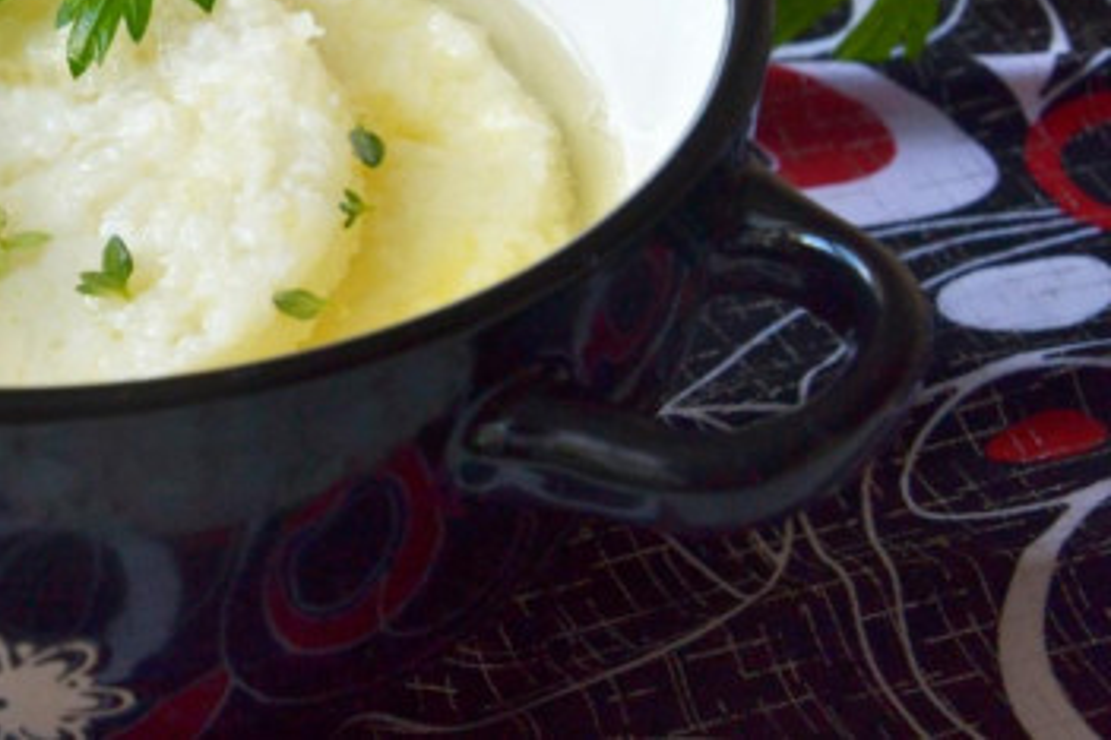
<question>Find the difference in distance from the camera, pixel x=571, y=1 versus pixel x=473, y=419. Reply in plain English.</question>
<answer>From the camera, pixel x=571, y=1 is more distant than pixel x=473, y=419 by 0.094 m.</answer>
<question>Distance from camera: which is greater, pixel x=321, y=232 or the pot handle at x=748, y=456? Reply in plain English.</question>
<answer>Checking pixel x=321, y=232 against the pot handle at x=748, y=456, the farther from the camera turns out to be pixel x=321, y=232.</answer>
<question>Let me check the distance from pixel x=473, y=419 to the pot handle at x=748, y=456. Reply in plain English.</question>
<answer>Pixel x=473, y=419 and the pot handle at x=748, y=456 are 0.026 m apart.</answer>
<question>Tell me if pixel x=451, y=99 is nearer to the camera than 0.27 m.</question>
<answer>No</answer>
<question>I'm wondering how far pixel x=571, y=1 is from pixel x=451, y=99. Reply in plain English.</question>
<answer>Taking depth into account, pixel x=451, y=99 and pixel x=571, y=1 are 0.019 m apart.</answer>
